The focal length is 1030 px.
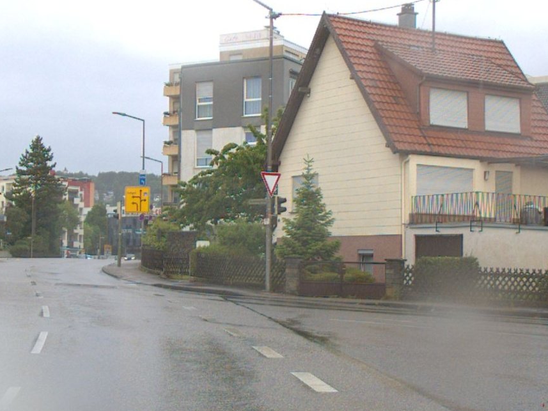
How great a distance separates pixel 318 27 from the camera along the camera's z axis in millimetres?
36526

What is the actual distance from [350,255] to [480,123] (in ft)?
20.2

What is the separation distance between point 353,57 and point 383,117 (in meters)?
2.74

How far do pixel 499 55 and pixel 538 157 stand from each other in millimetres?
8155

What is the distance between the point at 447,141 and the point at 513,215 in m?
3.53

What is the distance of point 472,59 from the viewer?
38320 millimetres

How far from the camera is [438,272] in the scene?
28601 millimetres

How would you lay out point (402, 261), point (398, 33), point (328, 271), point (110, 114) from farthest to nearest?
1. point (110, 114)
2. point (398, 33)
3. point (328, 271)
4. point (402, 261)

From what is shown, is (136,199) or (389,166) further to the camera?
(136,199)

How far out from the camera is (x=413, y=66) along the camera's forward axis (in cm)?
3452

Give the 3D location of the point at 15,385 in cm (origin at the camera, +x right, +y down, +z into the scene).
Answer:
(-267, 178, 1050)

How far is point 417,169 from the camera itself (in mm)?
33206

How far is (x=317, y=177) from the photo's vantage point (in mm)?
37126

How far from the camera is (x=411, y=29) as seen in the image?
3817 centimetres

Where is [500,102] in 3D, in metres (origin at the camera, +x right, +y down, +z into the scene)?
(7.78, -3.37, 36.28)

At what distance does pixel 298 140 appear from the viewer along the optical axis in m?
38.2

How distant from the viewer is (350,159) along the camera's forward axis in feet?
117

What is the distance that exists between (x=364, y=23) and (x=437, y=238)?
892cm

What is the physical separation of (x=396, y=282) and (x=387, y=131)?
5885 millimetres

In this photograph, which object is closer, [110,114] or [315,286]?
[315,286]

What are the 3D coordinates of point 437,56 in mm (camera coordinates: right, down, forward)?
(5783, -5050, 37379)

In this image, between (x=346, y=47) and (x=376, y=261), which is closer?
(x=376, y=261)

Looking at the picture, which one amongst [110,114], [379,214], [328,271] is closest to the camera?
[328,271]
